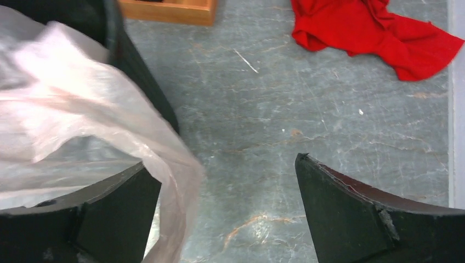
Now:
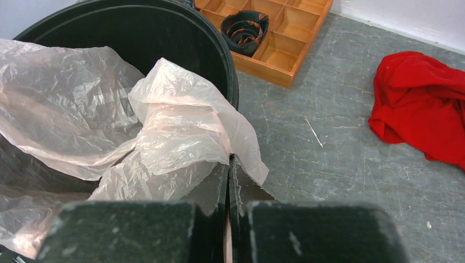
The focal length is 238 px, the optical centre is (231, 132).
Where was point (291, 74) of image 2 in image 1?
[207, 8]
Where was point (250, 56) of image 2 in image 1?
[161, 1]
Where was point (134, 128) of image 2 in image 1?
hidden
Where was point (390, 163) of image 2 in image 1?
[320, 69]
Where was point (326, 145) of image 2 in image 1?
[261, 70]
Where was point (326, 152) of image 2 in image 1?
[262, 76]
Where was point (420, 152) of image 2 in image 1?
[343, 51]
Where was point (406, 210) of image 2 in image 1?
[341, 106]
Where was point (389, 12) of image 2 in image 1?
out of view
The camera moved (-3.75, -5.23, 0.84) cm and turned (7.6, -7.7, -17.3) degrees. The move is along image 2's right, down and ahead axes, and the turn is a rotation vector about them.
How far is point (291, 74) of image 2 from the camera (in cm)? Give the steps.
Same point in image 1: (207, 8)
Lens distortion: small
Without the rotation = (207, 8) rotated by (-7.6, 7.7, 17.3) degrees = (270, 48)
Shift in y = 48 - 74 = -26 px
Pixels from centre = 48 - 132 = -84 px
Depth = (focal length × move down - pixels from centre × move ahead) / shift = (238 × (-5.23) - (-84) × 0.84) / (-26) = (-1244.74 - (-70.56)) / (-26) = -1174.18 / (-26) = 45.2 cm
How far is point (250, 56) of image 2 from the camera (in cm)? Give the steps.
Same point in image 1: (161, 1)
Lens distortion: small
Without the rotation = (161, 1) rotated by (-7.6, 7.7, 17.3) degrees = (231, 32)
Shift in y = 32 - 56 = -24 px
Pixels from centre = 32 - 132 = -100 px
Depth = (focal length × move down - pixels from centre × move ahead) / shift = (238 × (-5.23) - (-100) × 0.84) / (-24) = (-1244.74 - (-84)) / (-24) = -1160.74 / (-24) = 48.4 cm
